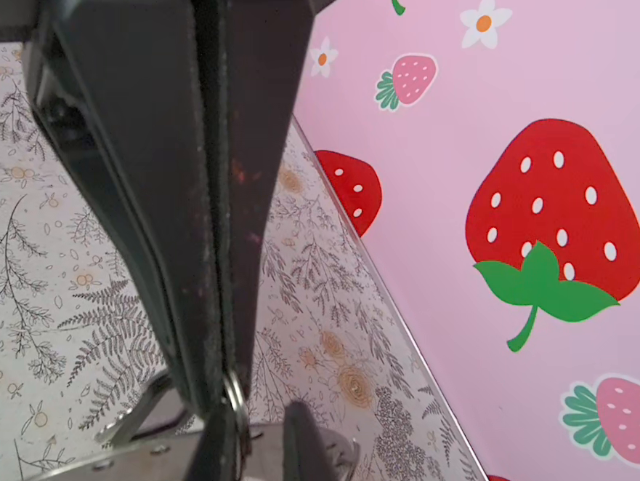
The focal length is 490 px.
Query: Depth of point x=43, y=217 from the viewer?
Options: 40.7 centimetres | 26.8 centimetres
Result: 40.7 centimetres
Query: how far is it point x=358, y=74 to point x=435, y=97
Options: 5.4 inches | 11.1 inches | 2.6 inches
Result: 5.4 inches
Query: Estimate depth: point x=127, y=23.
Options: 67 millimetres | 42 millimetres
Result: 67 millimetres
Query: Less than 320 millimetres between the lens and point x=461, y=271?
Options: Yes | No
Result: No
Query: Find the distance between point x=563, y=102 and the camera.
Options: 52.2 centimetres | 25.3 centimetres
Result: 52.2 centimetres
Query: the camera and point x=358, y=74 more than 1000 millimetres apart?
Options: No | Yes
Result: No
